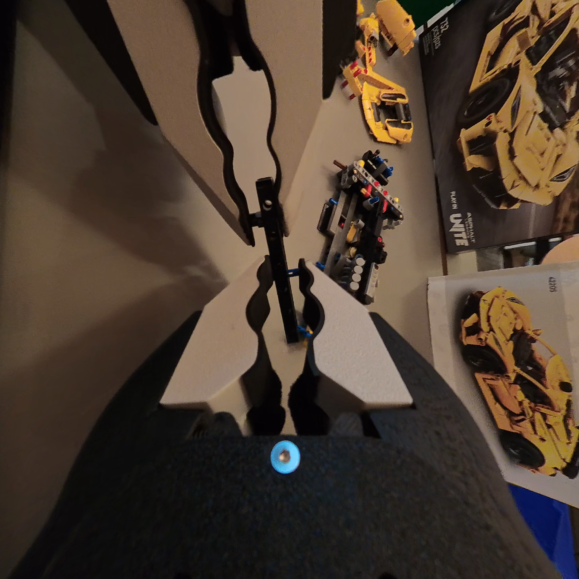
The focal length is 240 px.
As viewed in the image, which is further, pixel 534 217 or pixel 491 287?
pixel 534 217

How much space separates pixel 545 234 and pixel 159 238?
18.46 inches

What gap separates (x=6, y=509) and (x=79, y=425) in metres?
0.037

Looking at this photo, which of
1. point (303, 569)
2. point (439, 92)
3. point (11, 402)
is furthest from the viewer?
point (439, 92)

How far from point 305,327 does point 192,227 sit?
123 mm

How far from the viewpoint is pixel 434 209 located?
1.356ft

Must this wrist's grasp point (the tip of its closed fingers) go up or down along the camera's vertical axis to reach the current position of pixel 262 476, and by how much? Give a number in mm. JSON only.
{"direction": "down", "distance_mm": 51}

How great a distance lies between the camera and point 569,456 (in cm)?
26.9

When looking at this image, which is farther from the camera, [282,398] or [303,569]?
[282,398]

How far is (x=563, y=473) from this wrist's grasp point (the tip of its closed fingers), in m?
0.399

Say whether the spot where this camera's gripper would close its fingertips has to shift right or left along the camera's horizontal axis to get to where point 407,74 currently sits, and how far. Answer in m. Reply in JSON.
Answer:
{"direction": "right", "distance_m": 0.193}

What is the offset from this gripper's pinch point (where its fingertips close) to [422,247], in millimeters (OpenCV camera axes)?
(209, -51, 226)

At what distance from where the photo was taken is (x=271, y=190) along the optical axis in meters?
0.119

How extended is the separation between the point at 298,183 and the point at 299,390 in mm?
167

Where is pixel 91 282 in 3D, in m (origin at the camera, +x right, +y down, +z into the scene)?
(-0.108, -0.004, 0.133)

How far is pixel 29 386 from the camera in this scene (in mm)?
116

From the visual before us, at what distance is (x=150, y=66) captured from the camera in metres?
0.085

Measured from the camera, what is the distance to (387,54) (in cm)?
35.8

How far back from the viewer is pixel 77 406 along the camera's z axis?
4.93 inches

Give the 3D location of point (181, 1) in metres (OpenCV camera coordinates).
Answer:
(-0.034, -0.090, 0.076)

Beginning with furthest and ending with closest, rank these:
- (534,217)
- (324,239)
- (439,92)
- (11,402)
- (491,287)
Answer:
1. (439,92)
2. (534,217)
3. (491,287)
4. (324,239)
5. (11,402)

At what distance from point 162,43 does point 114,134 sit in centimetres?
8.9

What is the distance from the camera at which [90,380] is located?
0.424 feet

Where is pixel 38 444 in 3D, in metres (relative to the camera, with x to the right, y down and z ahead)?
(-0.120, 0.074, 0.116)

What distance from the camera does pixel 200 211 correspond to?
0.566ft

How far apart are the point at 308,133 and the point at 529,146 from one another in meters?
0.420

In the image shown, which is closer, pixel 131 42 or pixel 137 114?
pixel 131 42
